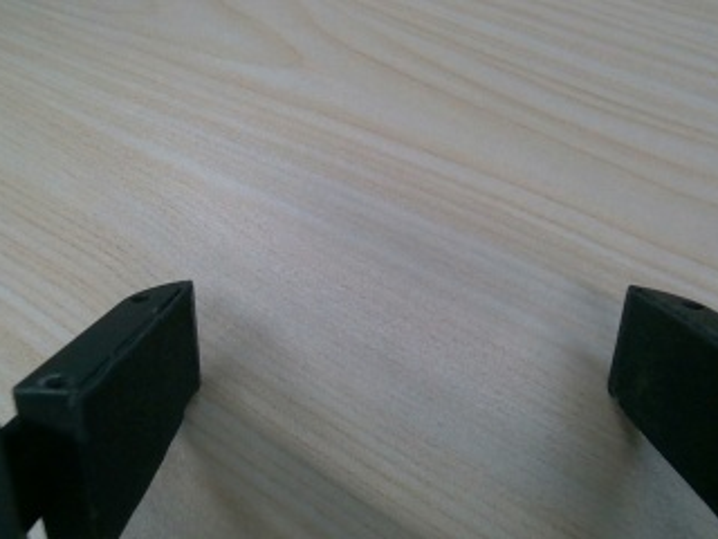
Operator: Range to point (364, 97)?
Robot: Roughly 14.0 cm.
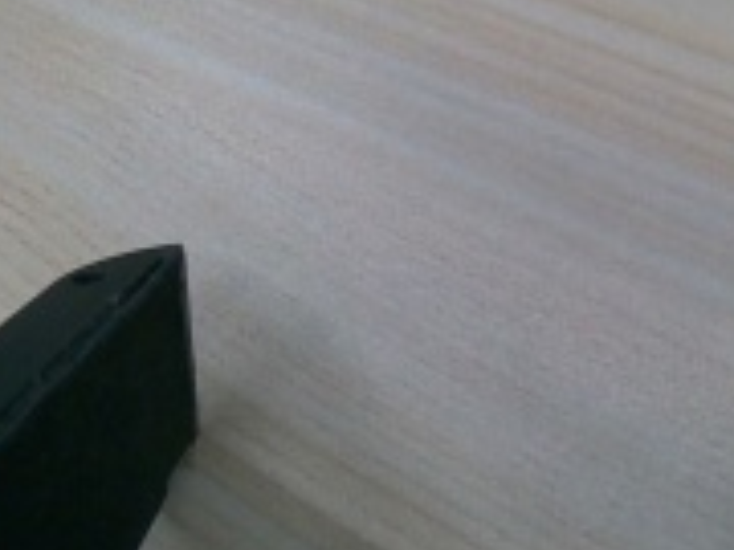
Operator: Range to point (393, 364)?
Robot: Roughly 10.5 cm.
